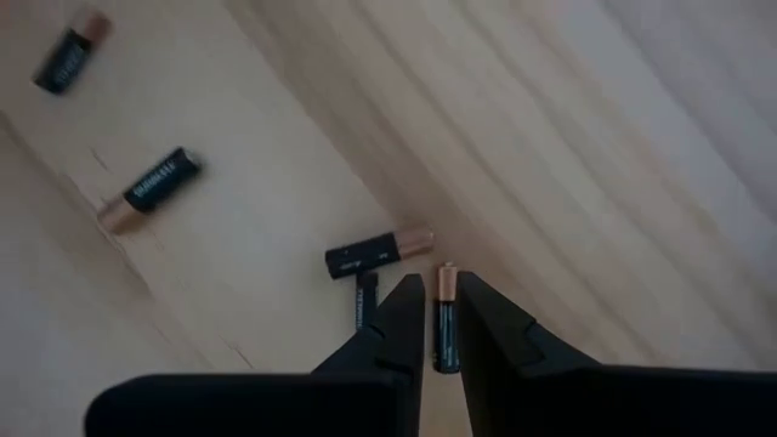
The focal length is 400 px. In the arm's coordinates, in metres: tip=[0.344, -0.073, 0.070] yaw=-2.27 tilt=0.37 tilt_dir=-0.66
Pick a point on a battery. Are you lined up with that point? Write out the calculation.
Battery: pixel (443, 318)
Going straight down, the gripper lands at: (416, 263)
Offset right in the image ≈ 0.011 m
Offset up in the image ≈ -0.024 m
Image right, in the arm's axes = (cos(yaw), sin(yaw)) = (cos(-2.27), sin(-2.27)) = (-0.644, -0.765)
Image up, in the arm's axes = (-sin(yaw), cos(yaw)) = (0.765, -0.644)
Move = offset right * image right + offset up * image up = 0.011 * (-0.644, -0.765) + (-0.024) * (0.765, -0.644) = (-0.025, 0.007) m
Goal = tip + move = (0.344, -0.073) + (-0.025, 0.007) = (0.319, -0.066) m
Distance to move = sqrt((-0.025)^2 + 0.007^2) = 0.026 m
Lined up (within 0.02 m)? 0.026 >= 0.02, so no
